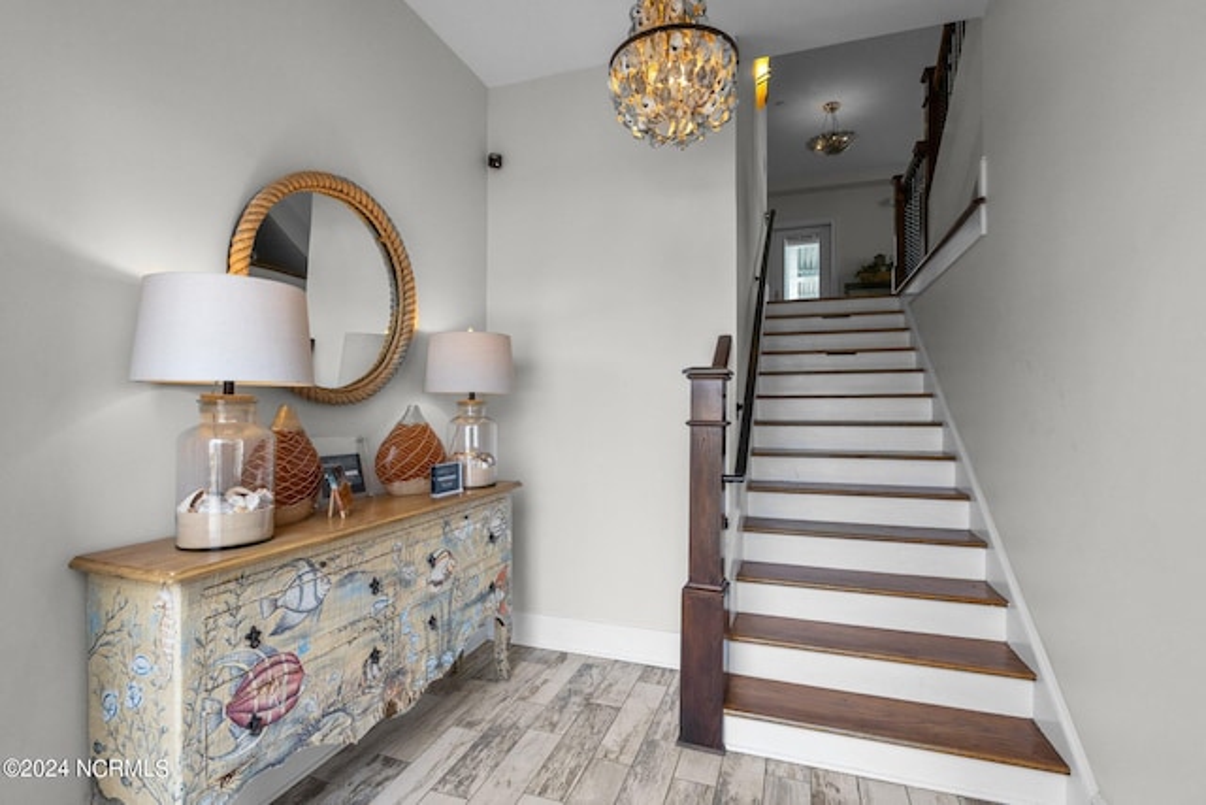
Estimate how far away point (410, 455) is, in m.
2.139
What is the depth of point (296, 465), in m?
1.649
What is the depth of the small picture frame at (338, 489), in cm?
177.6
